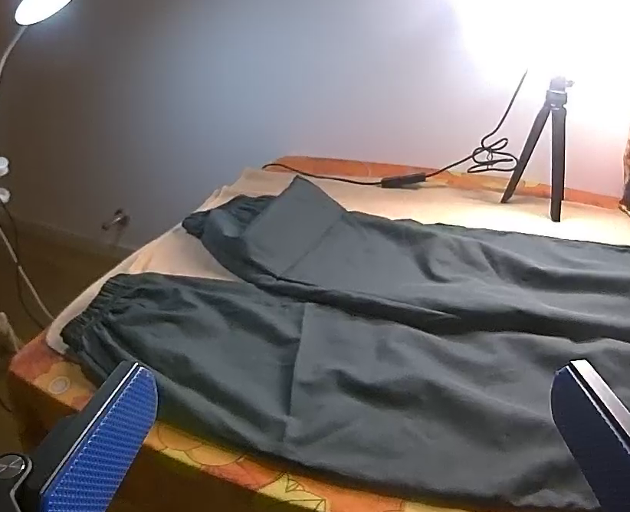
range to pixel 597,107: 57.5 cm
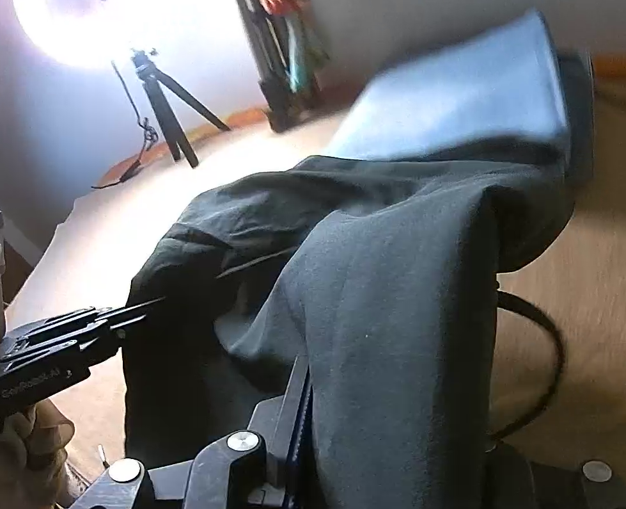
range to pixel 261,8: 44.9 cm
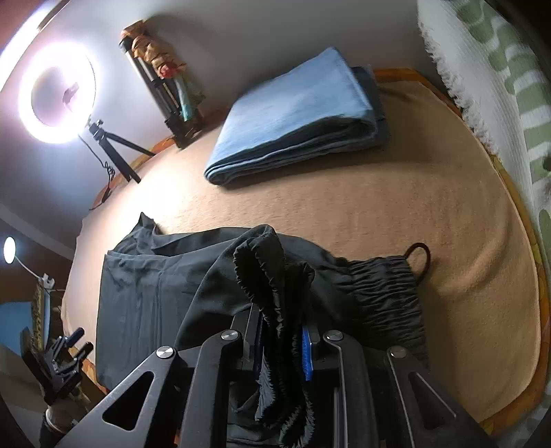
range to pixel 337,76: 22.4 cm
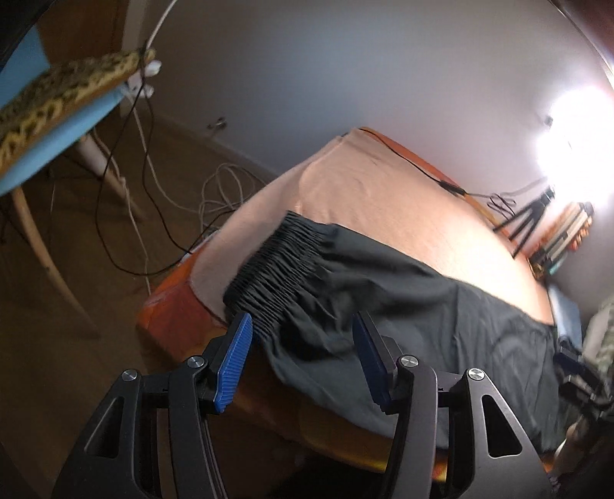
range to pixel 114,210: 50.9 cm
